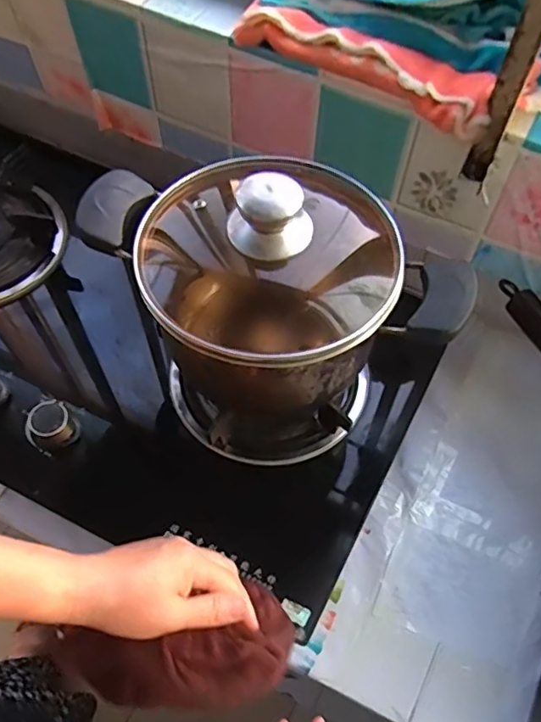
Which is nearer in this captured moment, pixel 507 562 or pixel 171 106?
pixel 507 562

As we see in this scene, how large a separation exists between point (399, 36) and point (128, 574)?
52.1cm

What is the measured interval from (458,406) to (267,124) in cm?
38.6

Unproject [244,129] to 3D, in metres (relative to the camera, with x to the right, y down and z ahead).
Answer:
(-0.026, -0.242, 0.649)

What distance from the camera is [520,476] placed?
0.639 meters

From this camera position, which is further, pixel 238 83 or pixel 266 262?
pixel 238 83

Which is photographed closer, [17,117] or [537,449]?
[537,449]

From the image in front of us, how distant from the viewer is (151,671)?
0.353m

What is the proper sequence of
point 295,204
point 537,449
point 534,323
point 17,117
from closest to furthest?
point 295,204 → point 534,323 → point 537,449 → point 17,117

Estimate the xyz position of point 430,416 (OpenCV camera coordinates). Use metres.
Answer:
(0.194, 0.070, 0.661)

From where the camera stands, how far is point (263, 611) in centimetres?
41.5

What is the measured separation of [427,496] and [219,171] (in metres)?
0.398

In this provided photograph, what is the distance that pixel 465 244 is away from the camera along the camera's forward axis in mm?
616

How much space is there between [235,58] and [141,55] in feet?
0.388

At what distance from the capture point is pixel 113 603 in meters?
0.339

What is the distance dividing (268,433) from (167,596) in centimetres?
23.7

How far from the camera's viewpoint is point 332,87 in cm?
57.5

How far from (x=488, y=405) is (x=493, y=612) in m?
0.253

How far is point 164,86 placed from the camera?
669 millimetres

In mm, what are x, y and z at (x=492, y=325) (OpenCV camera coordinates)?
(298, -42, 749)

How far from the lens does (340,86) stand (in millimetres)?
573

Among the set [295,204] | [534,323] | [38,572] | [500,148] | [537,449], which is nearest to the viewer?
[38,572]

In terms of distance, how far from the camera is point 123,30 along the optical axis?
635 mm
